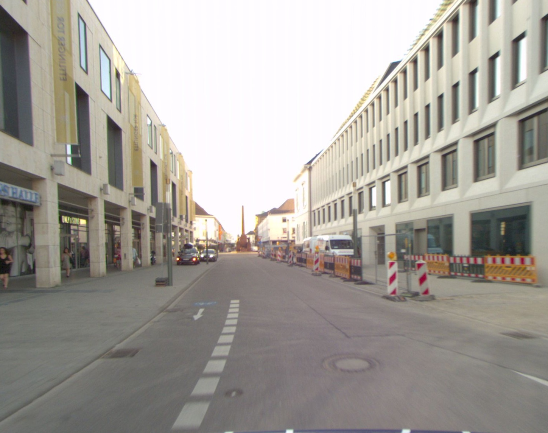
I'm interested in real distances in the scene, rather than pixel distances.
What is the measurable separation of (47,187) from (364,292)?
12787mm

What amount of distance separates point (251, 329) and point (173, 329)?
1784 millimetres

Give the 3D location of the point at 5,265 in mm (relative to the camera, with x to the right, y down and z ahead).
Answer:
(-9883, 1878, 13168)

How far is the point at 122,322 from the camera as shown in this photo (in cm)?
810

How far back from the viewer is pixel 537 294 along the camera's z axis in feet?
34.0

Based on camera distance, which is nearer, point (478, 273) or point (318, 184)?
point (478, 273)

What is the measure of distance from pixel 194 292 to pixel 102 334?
6.44 m

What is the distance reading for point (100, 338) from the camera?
669 cm

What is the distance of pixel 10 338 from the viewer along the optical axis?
6.65 meters

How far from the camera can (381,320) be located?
24.7 feet

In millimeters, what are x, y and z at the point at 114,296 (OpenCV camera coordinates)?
(-5518, 2850, 12095)

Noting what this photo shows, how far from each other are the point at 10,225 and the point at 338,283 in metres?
15.5

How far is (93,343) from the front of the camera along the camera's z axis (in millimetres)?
6373

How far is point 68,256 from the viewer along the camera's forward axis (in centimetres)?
1847

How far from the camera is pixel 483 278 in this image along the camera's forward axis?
13340mm

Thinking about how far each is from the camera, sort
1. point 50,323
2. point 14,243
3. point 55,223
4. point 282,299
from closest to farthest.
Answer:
point 50,323 < point 282,299 < point 55,223 < point 14,243

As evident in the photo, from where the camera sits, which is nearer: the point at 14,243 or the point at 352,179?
the point at 14,243

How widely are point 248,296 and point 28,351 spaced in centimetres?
683

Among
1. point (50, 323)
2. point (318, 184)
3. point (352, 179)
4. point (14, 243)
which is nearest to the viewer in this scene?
point (50, 323)

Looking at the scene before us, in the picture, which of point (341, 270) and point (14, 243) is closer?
point (341, 270)

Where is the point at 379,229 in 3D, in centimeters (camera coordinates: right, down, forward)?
(828, 111, 2649)

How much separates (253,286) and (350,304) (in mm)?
5715

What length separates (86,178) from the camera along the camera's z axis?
1773cm
